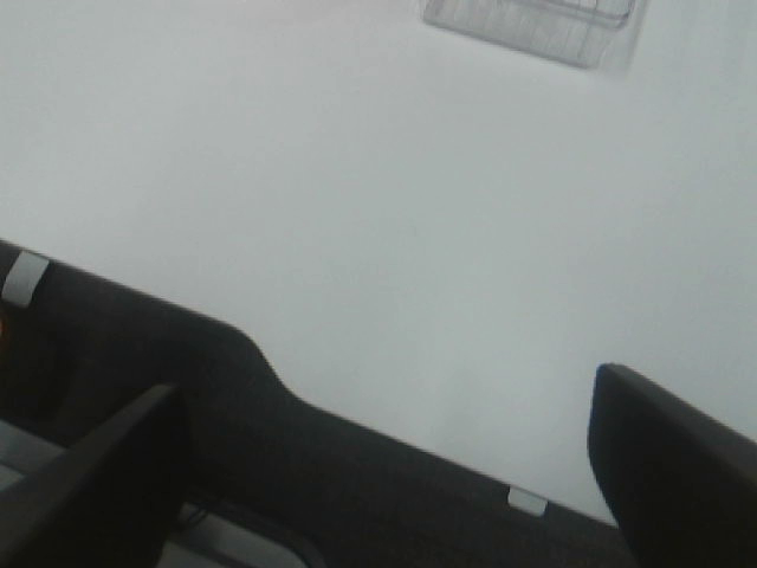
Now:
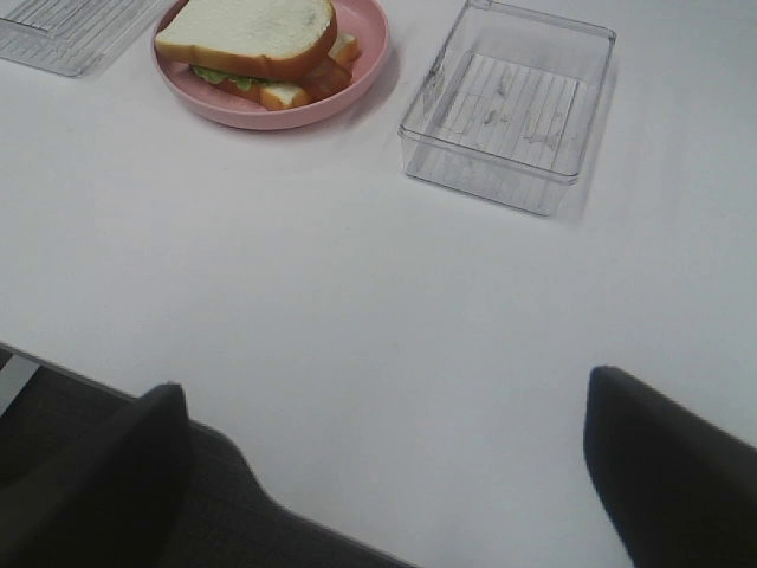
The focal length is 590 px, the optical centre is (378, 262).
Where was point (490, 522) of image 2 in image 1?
[512, 408]
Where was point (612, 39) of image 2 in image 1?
out of view
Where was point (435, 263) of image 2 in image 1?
[457, 130]
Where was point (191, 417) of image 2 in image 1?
[201, 310]
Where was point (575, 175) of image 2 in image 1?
[624, 17]
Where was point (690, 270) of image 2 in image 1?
[750, 126]
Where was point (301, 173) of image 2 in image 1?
[299, 25]
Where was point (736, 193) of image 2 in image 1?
out of view
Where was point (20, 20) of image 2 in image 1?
out of view
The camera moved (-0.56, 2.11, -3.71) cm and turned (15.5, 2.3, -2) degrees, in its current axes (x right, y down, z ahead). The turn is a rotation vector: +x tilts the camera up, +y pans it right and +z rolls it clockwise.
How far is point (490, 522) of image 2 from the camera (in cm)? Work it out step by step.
Same point in image 1: (512, 408)
Lens distortion: small
Without the rotation = (512, 408) rotated by (-15.5, -2.3, 2) degrees = (492, 597)
Shift in y = 597 − 522 = 75 px
Pixels from centre = 597 − 262 = 335 px
Depth = (focal length × move down − pixels from centre × move ahead) / shift = (590 × 2.11 − 335 × (-3.71)) / 75 = (1244.9 − (-1242.85)) / 75 = 2487.75 / 75 = 33.2 cm
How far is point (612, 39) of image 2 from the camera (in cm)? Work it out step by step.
Same point in image 1: out of view, so can't triangulate
Estimated depth ≈ 50.1 cm
